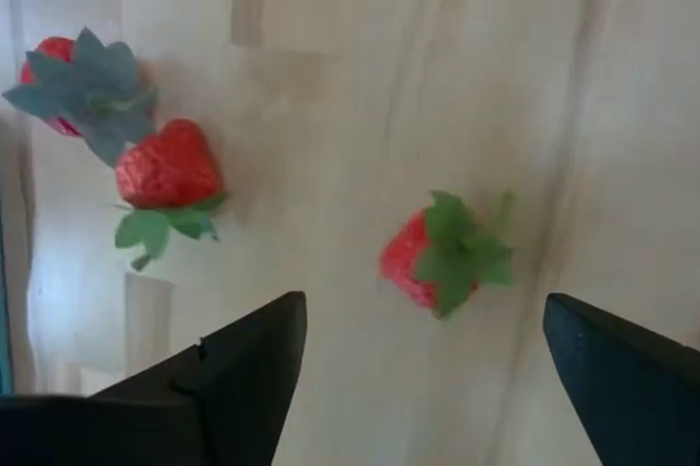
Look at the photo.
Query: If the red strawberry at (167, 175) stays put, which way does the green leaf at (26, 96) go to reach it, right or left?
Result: right
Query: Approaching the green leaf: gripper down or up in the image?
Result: up
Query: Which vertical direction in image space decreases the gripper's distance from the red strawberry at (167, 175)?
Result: up
